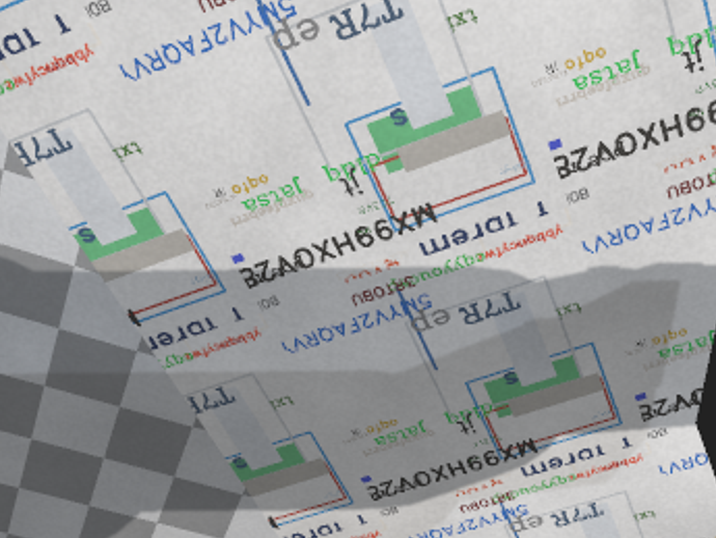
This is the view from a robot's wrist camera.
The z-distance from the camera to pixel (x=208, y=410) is 17.4 centimetres.
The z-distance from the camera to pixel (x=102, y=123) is 14.6 centimetres.
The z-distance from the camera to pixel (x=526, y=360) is 16.7 centimetres.
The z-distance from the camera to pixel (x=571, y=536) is 19.0 centimetres.
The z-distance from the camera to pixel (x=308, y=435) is 17.7 centimetres.
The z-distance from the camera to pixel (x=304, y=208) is 15.2 centimetres.
